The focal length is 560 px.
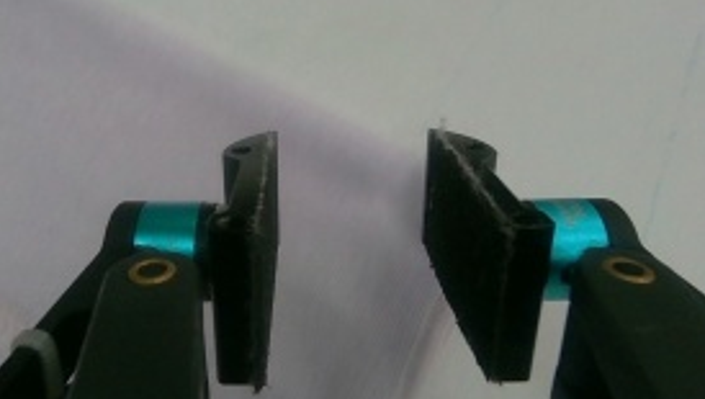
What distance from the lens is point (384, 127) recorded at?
0.185m

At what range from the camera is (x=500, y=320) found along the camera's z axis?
0.259ft

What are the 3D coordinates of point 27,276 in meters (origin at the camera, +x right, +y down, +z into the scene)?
(-0.090, 0.022, 0.149)

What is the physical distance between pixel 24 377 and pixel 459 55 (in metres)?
0.177

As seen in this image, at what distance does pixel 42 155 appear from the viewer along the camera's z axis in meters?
0.167

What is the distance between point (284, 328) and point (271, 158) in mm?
69

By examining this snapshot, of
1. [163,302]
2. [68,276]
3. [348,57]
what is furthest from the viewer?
[348,57]

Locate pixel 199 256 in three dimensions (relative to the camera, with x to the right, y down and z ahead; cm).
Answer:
(-2.2, 0.8, 7.8)

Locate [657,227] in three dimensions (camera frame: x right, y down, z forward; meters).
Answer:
(0.090, 0.008, 0.178)

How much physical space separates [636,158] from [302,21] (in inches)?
4.83

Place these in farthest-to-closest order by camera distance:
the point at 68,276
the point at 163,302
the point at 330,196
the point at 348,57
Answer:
the point at 348,57
the point at 330,196
the point at 68,276
the point at 163,302

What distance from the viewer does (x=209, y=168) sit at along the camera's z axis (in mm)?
171

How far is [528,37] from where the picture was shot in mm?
211

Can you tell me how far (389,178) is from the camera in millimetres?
176

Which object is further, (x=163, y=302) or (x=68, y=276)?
(x=68, y=276)

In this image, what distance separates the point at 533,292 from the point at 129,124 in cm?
14.2

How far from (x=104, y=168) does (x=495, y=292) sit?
0.433 feet

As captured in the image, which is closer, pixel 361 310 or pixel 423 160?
pixel 361 310

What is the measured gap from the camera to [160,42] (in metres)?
0.193

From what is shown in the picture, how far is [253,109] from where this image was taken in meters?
0.183

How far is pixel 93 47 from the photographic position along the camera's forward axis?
189 millimetres

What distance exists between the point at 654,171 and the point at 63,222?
0.184 m
